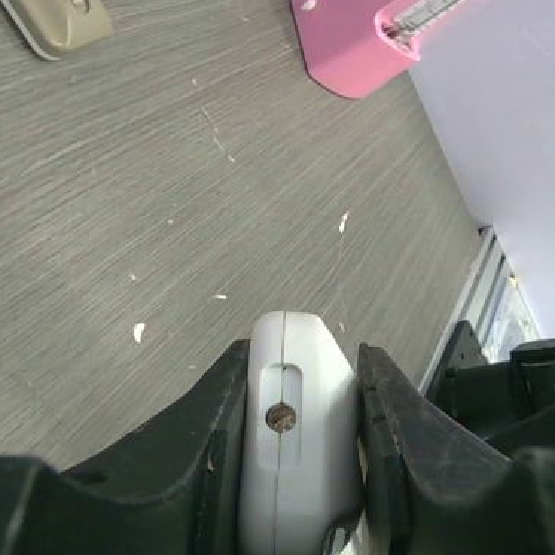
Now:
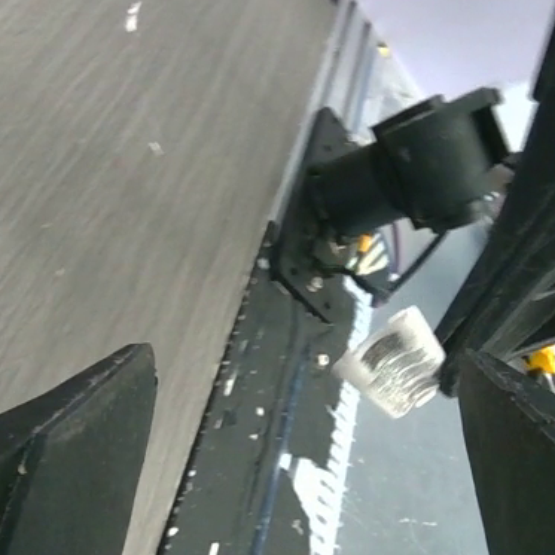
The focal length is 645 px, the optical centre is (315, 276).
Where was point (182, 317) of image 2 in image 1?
hidden
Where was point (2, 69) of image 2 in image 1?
[258, 245]
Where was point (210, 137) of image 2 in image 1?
[379, 326]
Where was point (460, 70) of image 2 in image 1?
out of view
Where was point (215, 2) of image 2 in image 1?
[397, 220]
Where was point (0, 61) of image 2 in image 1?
[259, 239]
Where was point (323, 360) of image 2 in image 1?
hidden
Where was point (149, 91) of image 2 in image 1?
[344, 280]
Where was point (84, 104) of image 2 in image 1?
[302, 282]
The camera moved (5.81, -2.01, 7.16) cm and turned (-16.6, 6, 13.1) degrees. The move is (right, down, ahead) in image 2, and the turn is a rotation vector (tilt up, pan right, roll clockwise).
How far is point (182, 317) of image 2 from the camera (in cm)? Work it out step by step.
In image 1: hidden, so can't triangulate
Estimated depth ≈ 36.1 cm
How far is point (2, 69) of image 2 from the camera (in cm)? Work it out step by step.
In image 1: (258, 245)
Lens distortion: small
With the camera's turn undone = (258, 245) rotated by (16.6, -6, -13.1) degrees = (156, 72)
Shift in x = 156 − 2 = 154 px
Pixels from centre = 156 − 315 = -159 px
Depth = (focal length × move right − pixels from centre × move ahead) ÷ shift = (645 × 5.81 − (-159) × 7.16) ÷ 154 = (3747.45 − (-1138.44)) ÷ 154 = 4885.89 ÷ 154 = 31.7 cm
